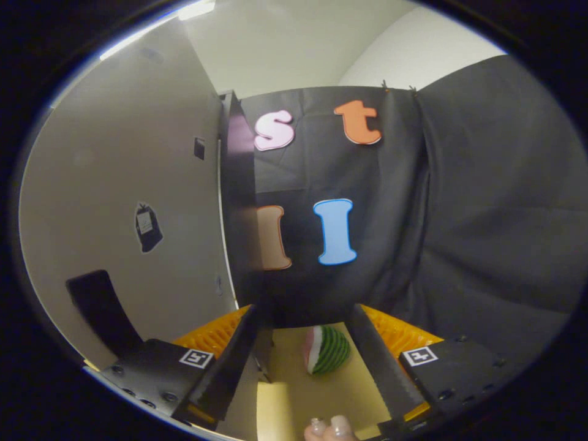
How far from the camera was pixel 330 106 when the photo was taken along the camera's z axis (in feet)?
2.564

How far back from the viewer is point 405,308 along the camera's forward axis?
0.792 meters

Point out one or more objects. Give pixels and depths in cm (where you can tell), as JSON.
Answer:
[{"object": "bright strip", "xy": [195, 8]}, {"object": "pale panel", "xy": [121, 184]}, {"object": "white ceiling", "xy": [281, 42]}, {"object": "black cloth wall", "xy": [464, 202], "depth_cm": 54.6}]

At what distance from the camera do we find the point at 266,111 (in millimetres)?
834

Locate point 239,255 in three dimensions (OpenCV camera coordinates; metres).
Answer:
(-0.131, 0.094, 0.459)

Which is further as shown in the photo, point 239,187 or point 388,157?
point 388,157

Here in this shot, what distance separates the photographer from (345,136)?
781mm

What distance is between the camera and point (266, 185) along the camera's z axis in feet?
2.828

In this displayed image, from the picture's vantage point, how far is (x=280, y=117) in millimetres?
823

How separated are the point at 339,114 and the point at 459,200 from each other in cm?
66.3

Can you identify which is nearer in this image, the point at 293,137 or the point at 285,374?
the point at 285,374

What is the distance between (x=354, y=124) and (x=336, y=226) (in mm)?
532

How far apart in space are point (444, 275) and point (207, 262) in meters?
0.838

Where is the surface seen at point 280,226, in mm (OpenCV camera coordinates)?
(-60, 28, 864)

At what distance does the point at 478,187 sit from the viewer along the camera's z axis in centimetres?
47.4

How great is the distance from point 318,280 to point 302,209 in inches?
14.59

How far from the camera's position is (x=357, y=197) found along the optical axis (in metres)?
0.798
